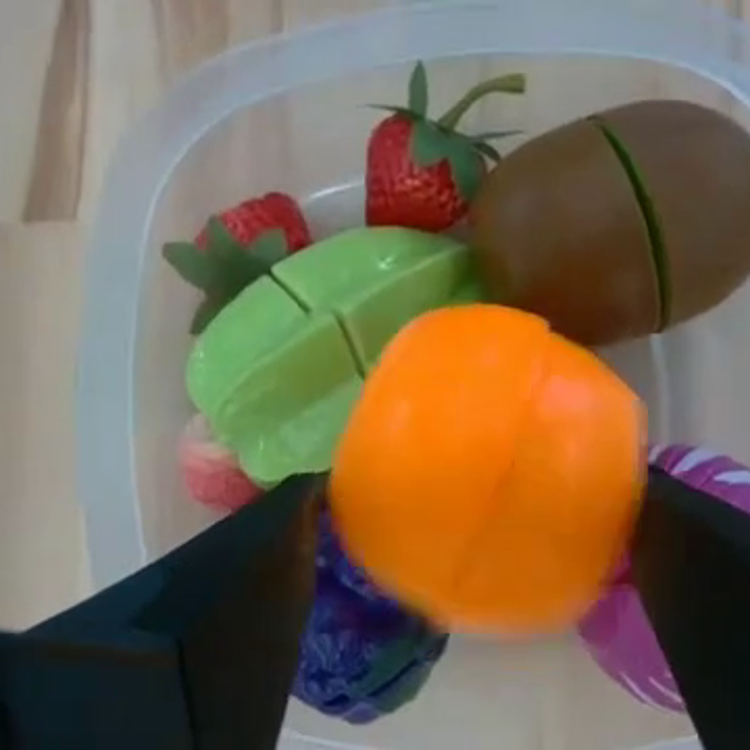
Set the gripper width for the smooth orange toy fruit: how wide is it? Round it.
4 centimeters
Need the closer of the strawberry at (257, 232) and the smooth orange toy fruit to the camera.
the smooth orange toy fruit
